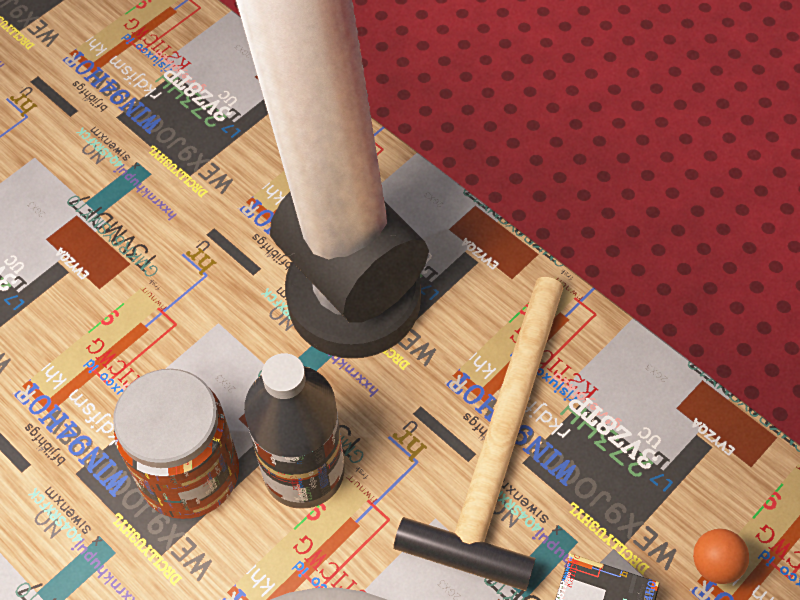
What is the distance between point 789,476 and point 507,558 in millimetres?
252

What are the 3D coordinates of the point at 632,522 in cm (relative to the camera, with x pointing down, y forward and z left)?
(18.1, 103.2, -19.0)

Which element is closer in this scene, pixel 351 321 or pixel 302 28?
pixel 302 28

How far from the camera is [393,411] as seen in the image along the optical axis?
108.4 cm

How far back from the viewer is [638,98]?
7.348 ft

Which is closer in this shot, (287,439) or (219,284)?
(287,439)

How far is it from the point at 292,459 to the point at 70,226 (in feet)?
1.232

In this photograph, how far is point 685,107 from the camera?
7.310 ft

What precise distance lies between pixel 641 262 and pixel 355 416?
3.582ft

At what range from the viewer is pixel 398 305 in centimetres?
109.6

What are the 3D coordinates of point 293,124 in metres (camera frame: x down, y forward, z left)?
(-0.117, 0.844, 0.071)

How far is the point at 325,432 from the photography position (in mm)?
940

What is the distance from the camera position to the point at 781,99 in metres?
2.234

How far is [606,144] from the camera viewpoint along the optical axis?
219.1 centimetres

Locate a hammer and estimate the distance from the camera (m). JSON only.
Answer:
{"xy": [492, 464], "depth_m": 1.032}

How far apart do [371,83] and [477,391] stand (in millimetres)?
1267

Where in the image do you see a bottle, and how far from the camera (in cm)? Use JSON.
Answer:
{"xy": [295, 432], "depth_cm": 92.5}

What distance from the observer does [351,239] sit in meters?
0.981

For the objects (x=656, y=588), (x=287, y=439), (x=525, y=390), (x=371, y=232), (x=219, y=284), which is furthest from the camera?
(x=219, y=284)
